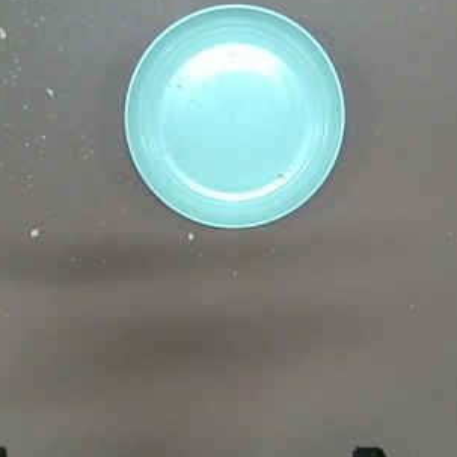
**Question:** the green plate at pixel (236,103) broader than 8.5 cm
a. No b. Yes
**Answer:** b. Yes

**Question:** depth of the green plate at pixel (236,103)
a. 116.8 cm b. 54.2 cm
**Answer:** b. 54.2 cm

